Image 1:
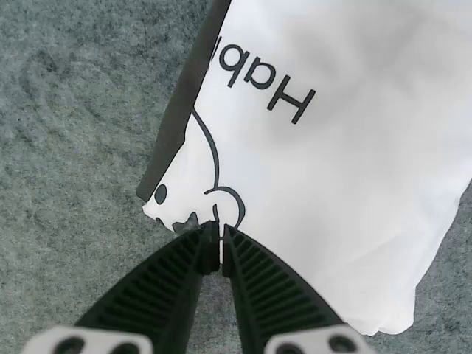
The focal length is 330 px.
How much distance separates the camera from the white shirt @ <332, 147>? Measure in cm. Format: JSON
{"value_cm": 16.1}
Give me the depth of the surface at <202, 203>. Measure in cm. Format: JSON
{"value_cm": 17.5}
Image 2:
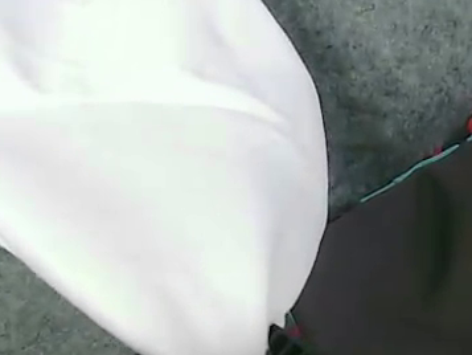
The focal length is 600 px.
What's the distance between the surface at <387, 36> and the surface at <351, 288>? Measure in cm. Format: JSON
{"value_cm": 13.3}
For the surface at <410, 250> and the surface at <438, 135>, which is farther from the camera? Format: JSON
{"value": "surface at <438, 135>"}
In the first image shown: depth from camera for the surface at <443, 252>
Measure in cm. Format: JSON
{"value_cm": 25.5}
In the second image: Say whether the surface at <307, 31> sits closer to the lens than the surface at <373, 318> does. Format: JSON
{"value": false}
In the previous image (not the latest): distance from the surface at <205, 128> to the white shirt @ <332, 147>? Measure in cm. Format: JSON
{"value_cm": 6.2}
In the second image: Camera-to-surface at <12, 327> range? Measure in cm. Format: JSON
{"value_cm": 26.9}
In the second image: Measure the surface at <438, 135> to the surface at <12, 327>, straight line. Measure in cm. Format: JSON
{"value_cm": 22.9}
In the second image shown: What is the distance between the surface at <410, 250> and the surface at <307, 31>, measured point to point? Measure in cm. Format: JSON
{"value_cm": 11.7}
